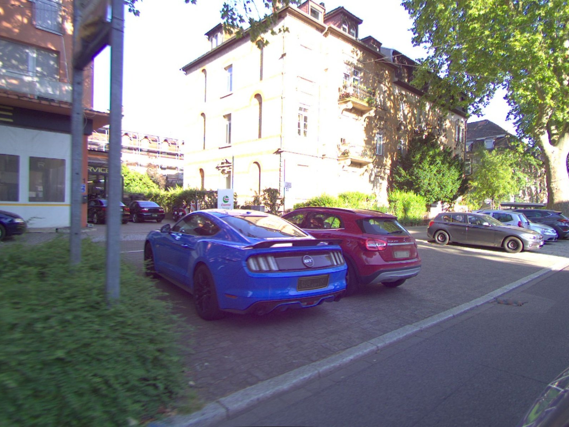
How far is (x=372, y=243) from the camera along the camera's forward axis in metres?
5.92

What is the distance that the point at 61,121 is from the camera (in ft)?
44.7

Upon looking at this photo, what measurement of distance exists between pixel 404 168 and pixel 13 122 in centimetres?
2569

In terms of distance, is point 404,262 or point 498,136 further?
point 498,136

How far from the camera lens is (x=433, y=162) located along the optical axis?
2798 centimetres

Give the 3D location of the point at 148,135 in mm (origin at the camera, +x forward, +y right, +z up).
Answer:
(51572, -20102, 11037)

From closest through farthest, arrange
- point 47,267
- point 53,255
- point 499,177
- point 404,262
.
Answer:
1. point 47,267
2. point 53,255
3. point 404,262
4. point 499,177

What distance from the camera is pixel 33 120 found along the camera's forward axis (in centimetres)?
1304

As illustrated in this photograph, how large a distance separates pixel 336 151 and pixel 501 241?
12949 mm

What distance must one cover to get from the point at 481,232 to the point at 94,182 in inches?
1104

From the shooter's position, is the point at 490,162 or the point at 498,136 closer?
the point at 490,162

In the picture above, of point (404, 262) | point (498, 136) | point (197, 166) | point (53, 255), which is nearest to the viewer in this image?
point (53, 255)

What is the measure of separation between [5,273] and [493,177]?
144ft

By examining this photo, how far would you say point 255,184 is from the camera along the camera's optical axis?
79.0ft

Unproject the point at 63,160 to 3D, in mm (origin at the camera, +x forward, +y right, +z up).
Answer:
(13887, -8862, 2049)

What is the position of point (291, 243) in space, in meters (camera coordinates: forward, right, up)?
(4.36, 0.08, -0.36)

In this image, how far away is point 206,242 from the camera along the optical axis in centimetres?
473

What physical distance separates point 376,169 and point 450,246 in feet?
50.9

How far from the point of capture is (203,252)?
4.60m

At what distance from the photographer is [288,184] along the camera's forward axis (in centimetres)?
1797

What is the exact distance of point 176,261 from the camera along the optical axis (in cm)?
563

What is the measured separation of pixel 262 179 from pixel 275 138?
2810mm

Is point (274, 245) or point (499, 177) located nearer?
point (274, 245)
